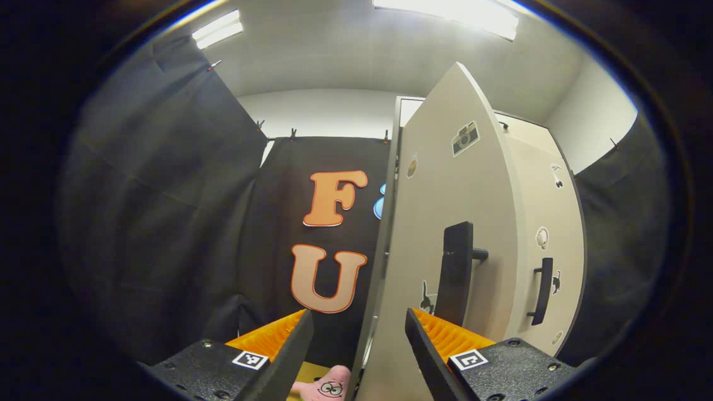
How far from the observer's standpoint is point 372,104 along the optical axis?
4.732ft

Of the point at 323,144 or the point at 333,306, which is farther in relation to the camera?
the point at 323,144

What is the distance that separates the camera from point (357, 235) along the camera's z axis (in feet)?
2.503

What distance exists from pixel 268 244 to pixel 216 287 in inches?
12.50

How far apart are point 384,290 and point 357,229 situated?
0.474 m

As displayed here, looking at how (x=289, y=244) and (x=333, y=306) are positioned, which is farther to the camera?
(x=289, y=244)

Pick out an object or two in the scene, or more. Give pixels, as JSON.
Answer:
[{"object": "pink star-shaped plush toy", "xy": [324, 392]}, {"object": "cabinet", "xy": [410, 110]}, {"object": "dark handle", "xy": [455, 272]}]

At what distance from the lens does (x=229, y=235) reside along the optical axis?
26.33 inches

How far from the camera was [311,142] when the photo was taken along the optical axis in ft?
3.411

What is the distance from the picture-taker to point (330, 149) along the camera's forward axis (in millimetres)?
987

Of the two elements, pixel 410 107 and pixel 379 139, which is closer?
pixel 410 107

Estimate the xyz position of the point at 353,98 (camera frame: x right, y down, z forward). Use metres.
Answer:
(-0.031, -0.970, 1.490)

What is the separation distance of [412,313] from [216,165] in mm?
800

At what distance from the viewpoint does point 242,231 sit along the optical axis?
73.5 centimetres

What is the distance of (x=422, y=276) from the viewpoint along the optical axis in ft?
0.719

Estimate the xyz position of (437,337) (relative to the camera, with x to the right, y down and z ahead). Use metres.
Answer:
(0.046, 0.087, 0.082)

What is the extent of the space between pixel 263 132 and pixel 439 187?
106.0 cm

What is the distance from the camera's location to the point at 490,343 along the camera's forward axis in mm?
61
